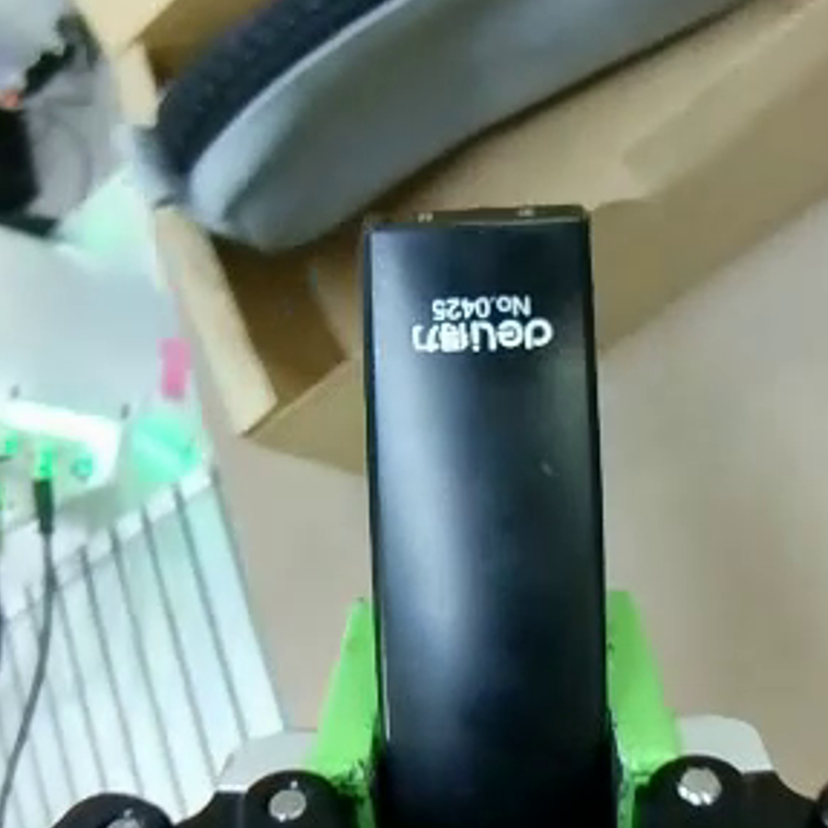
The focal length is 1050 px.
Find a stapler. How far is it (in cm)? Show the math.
Location: (483, 558)
Opposite edges: (379, 627), (604, 619)
Apparent size = √((604 − 379)² + (627 − 619)²) = 225 px
True size ≈ 2.6 cm
Distance from the camera = focal length × true size / apparent size = 1050 × 2.6 / 225 = 12.1 cm
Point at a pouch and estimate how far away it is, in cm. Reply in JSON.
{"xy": [460, 10], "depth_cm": 29.0}
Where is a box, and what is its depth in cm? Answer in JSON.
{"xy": [725, 151], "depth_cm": 27.1}
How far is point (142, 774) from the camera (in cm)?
58.8
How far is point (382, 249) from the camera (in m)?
0.12
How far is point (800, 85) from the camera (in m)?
0.26
